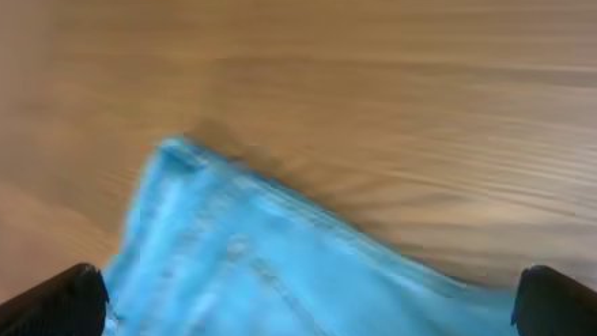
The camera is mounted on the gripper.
- To aim at the jeans seen at (260, 291), where should the TCP go, across and up or down? Give it in meters. Reply in plain English.
- The move is 0.038 meters to the left and 0.176 meters down.
- How far ahead of the fingertips, along the gripper's axis, is the jeans seen at (260, 291)? Give it in meters. Reply in plain English.
- Approx. 0.175 meters.
